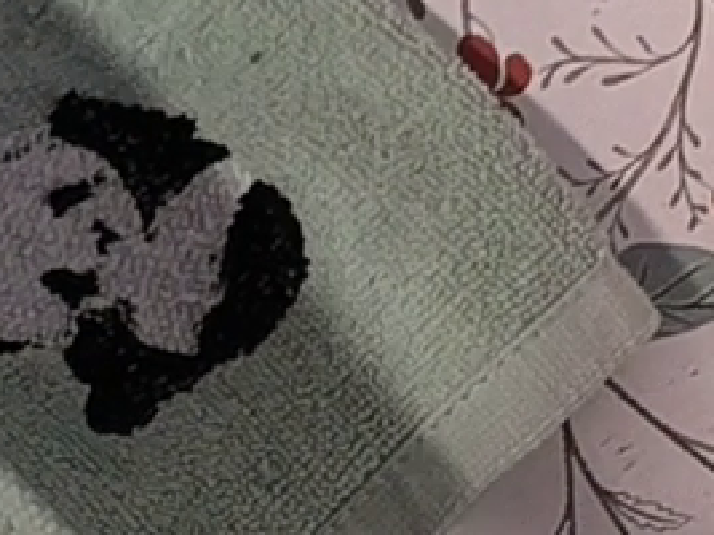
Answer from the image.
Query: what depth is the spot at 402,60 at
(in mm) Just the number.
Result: 149
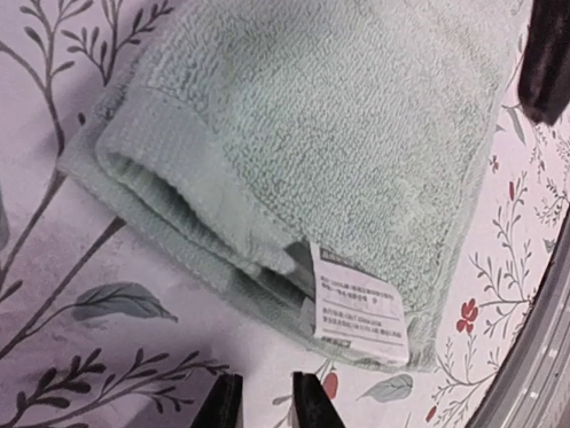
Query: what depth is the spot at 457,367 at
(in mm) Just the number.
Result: 168
